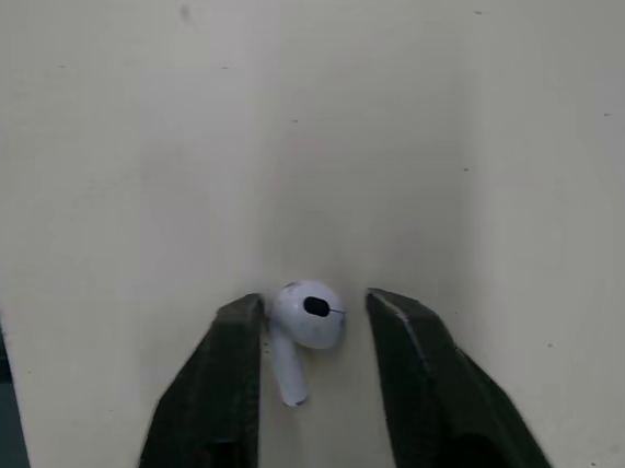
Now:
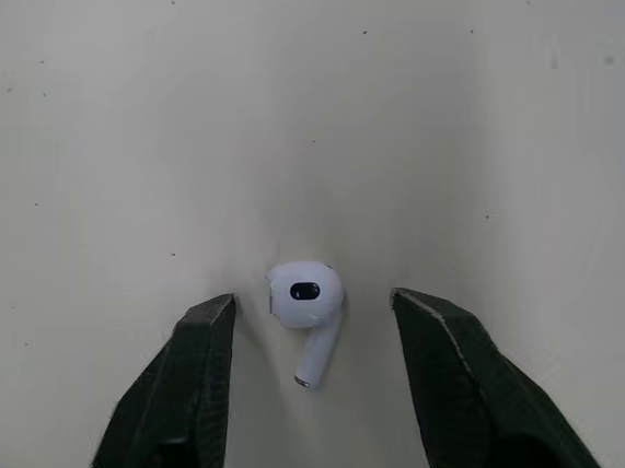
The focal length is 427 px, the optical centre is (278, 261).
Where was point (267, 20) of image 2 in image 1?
[326, 51]
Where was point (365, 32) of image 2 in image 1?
[423, 81]
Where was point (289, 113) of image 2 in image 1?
[332, 149]
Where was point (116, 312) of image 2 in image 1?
[105, 332]
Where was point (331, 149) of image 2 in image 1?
[369, 194]
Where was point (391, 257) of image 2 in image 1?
hidden
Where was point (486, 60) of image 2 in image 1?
[541, 131]
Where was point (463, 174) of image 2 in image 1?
[502, 243]
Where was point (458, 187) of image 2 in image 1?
[495, 256]
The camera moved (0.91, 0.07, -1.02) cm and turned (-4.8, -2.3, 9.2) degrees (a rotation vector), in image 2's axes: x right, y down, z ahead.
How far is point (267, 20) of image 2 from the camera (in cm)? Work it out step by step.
In image 1: (326, 51)
Lens distortion: small
Without the rotation = (326, 51) rotated by (4.8, 2.3, -9.2) degrees = (307, -3)
Shift in x = 307 − 267 = 40 px
Pixels from centre = 307 − 278 = 29 px
Depth = (focal length × move right − pixels from centre × move ahead) / shift = (427 × 0.91 − 29 × (-1.02)) / 40 = (388.57 − (-29.58)) / 40 = 418.15 / 40 = 10.5 cm
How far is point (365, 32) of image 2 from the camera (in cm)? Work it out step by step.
In image 1: (423, 81)
Lens distortion: small
Without the rotation = (423, 81) rotated by (4.8, 2.3, -9.2) degrees = (413, 11)
Shift in x = 413 − 365 = 48 px
Pixels from centre = 413 − 278 = 135 px
Depth = (focal length × move right − pixels from centre × move ahead) / shift = (427 × 0.91 − 135 × (-1.02)) / 48 = (388.57 − (-137.7)) / 48 = 526.27 / 48 = 11.0 cm
